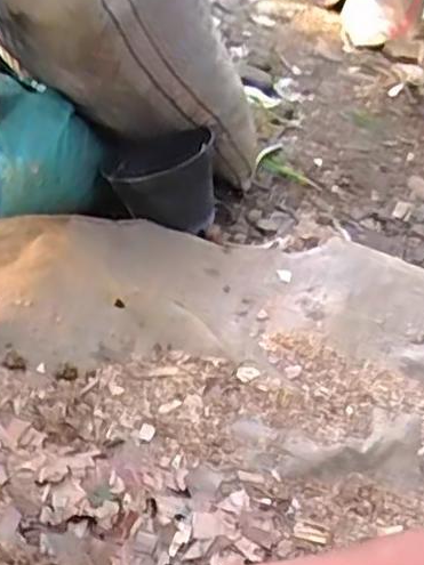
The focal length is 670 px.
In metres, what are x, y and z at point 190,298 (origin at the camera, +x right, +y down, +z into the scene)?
(-0.034, 0.029, 1.006)

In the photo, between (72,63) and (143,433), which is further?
(72,63)

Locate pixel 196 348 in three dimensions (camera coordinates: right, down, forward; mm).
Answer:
(-23, 96, 943)

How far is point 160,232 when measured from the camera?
3.578 ft

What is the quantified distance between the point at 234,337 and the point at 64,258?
0.281 m

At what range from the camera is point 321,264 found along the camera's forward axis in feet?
3.673

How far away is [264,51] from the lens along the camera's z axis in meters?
1.707

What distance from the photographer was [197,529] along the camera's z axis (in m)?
0.704

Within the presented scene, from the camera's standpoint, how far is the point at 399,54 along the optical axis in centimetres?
179.3

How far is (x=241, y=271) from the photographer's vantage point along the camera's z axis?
43.23 inches

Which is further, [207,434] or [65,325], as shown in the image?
[65,325]

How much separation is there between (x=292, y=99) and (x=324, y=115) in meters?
0.079

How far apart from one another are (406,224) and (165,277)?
0.474 m

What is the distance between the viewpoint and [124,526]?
69.1cm

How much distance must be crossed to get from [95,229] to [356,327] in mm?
418

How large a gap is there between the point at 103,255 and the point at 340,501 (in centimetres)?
50.2

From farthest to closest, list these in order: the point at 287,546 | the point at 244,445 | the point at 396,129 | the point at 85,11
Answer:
the point at 396,129
the point at 85,11
the point at 244,445
the point at 287,546

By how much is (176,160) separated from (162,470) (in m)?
0.548

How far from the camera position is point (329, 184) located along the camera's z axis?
1.347m

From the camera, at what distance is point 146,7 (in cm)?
97.2

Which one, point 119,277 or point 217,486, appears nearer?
point 217,486

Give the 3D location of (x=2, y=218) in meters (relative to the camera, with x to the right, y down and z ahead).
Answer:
(-0.315, -0.089, 1.028)

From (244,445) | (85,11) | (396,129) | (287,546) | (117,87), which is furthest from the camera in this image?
(396,129)
